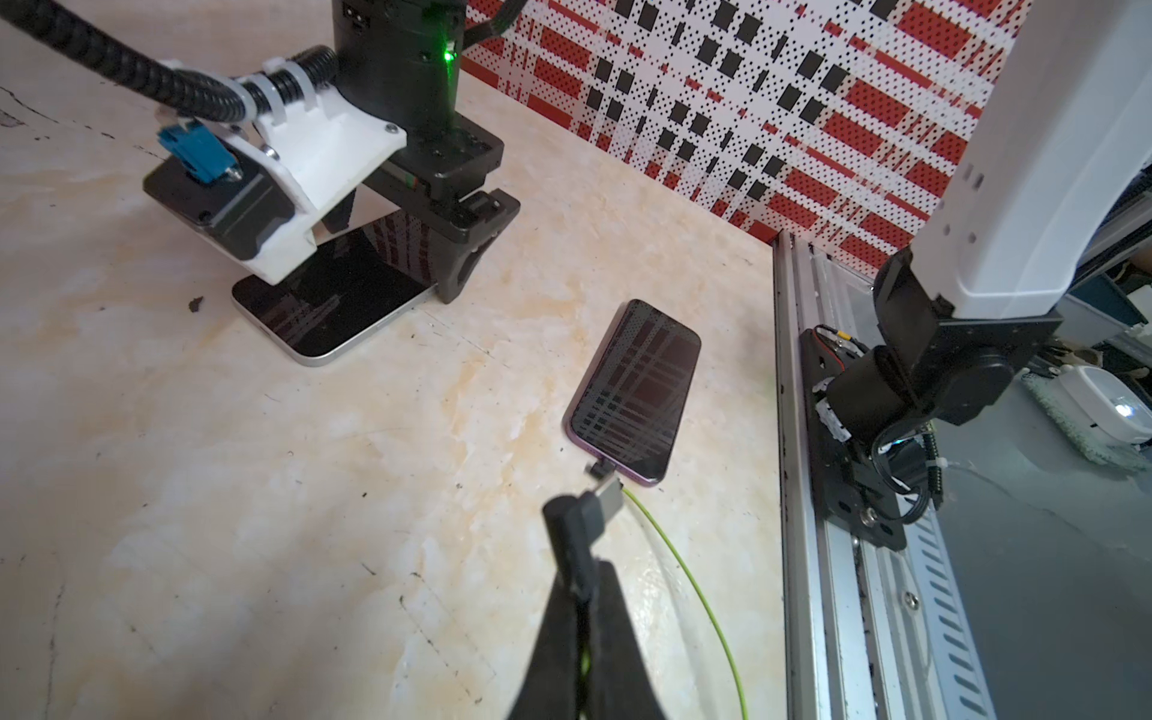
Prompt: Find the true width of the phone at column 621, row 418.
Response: 0.074 m

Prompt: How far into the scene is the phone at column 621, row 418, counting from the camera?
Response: 0.276 m

